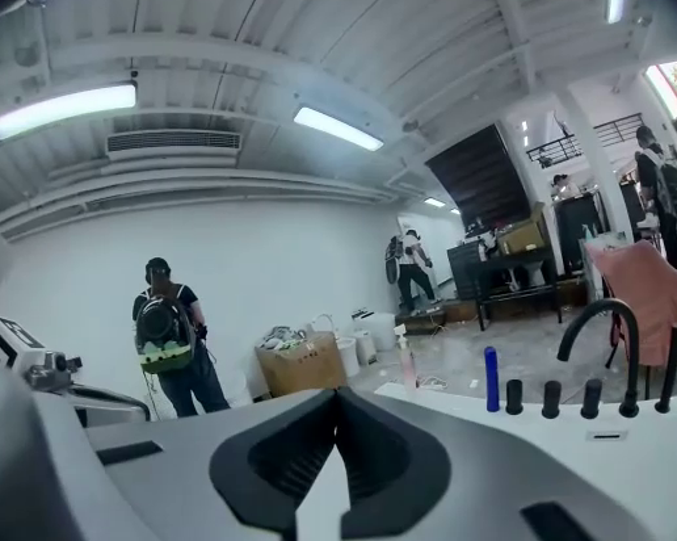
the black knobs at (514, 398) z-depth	0.33 m
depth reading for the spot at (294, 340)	1.75 m
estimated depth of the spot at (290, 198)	2.97 m
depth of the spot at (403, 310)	3.65 m
